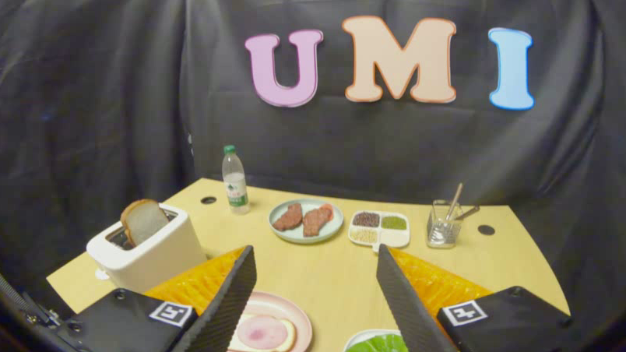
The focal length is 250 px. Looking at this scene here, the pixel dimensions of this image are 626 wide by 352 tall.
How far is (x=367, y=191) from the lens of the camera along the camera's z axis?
911 millimetres

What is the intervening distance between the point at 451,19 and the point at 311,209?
0.847 m

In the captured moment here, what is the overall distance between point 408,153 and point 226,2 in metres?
0.991

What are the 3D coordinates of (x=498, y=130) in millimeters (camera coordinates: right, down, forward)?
(620, -159, 678)

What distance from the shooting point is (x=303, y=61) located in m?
0.786

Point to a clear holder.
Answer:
(444, 226)

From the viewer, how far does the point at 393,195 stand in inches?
34.95

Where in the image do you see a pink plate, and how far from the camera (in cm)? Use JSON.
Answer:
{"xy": [297, 319], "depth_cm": 37.9}

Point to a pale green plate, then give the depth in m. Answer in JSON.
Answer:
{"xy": [305, 234], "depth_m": 0.642}

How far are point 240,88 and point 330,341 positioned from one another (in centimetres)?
94.3

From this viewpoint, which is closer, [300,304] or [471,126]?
[300,304]

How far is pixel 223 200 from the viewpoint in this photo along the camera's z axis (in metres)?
0.854

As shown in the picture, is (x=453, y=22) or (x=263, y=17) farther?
(x=263, y=17)

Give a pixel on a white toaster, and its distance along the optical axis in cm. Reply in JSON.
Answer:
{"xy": [152, 255], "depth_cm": 35.5}

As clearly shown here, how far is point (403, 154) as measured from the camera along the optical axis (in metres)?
0.817

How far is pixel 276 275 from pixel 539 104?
39.58 inches

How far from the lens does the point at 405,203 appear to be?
2.897 feet

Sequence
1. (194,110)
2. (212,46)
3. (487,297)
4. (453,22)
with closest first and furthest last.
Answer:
1. (487,297)
2. (453,22)
3. (212,46)
4. (194,110)

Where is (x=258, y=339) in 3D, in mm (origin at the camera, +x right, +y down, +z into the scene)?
(-93, 313, 334)

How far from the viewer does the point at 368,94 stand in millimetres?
771

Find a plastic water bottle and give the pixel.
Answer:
(234, 179)

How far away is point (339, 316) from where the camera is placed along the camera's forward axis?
15.97 inches

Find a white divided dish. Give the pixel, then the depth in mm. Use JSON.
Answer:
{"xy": [379, 229], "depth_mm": 661}
